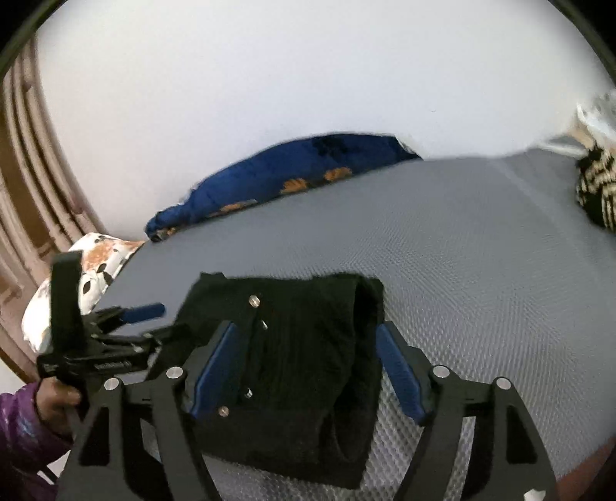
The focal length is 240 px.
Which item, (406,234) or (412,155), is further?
(412,155)

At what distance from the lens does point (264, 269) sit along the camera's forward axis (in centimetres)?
39.2

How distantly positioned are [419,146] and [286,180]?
0.350 metres

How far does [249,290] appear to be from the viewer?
26.1cm

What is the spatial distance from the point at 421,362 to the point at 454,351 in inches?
6.26

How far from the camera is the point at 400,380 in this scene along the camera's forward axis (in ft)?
0.264

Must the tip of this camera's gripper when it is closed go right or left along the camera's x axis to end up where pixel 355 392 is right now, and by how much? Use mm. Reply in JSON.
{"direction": "right", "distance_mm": 40}

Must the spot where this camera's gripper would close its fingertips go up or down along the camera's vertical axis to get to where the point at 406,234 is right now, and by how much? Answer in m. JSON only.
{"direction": "up", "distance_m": 0.079}

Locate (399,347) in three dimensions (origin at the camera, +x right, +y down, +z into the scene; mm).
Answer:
(39, 35, 89)

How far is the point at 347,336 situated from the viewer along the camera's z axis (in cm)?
17.6

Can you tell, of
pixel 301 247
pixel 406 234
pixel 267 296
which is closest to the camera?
pixel 267 296

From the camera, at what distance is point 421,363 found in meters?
0.078

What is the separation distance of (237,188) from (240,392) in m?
0.498

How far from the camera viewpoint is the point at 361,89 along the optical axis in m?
0.442

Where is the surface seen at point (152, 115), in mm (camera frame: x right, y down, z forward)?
(-493, -470, 533)

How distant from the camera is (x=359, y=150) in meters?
0.481

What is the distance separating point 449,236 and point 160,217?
0.807m

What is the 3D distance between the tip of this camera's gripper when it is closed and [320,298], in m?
0.078

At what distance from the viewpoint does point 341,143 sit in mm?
489

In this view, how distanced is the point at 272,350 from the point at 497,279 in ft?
0.894

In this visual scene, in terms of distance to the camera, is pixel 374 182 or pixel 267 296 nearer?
pixel 267 296

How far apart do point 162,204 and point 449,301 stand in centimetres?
93.6

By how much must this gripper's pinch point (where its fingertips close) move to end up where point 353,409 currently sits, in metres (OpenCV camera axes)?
(0.038, 0.085, 0.037)

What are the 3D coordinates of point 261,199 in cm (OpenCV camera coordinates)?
(-11.3, -15.7, 57.6)

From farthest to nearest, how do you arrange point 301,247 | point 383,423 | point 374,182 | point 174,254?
1. point 174,254
2. point 374,182
3. point 301,247
4. point 383,423

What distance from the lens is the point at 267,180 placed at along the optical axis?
1.768ft

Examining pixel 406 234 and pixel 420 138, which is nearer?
pixel 406 234
